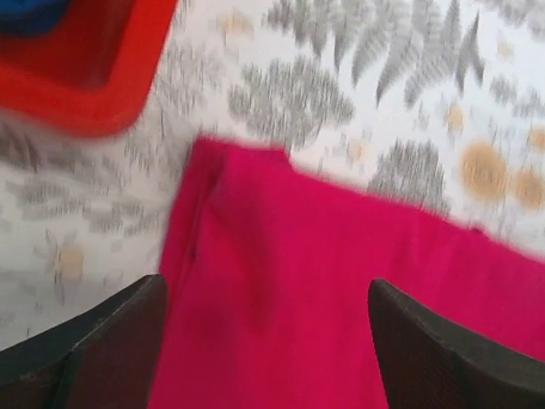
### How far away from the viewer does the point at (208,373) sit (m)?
Approx. 0.208 meters.

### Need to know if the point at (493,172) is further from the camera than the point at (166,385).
Yes.

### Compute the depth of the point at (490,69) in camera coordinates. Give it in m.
Approx. 0.322 meters.

